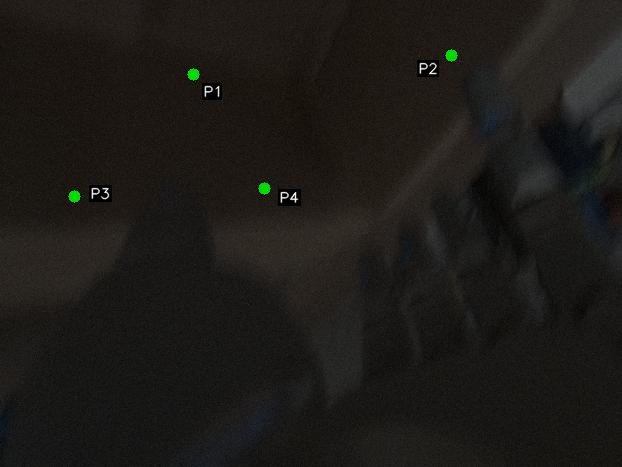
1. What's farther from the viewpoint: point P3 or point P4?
Point P4.
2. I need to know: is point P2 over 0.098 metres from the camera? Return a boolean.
True
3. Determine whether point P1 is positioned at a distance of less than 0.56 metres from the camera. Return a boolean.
True
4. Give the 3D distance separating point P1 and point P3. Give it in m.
Roughly 0.127 metres.
